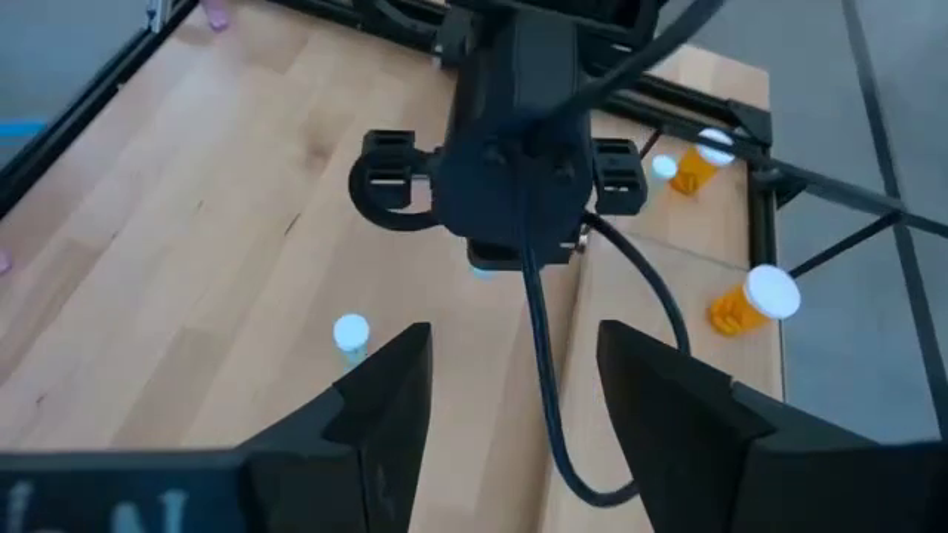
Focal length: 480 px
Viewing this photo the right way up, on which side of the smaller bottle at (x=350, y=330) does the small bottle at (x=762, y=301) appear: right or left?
right
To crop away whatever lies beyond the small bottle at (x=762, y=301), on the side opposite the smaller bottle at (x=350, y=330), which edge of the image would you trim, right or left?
right
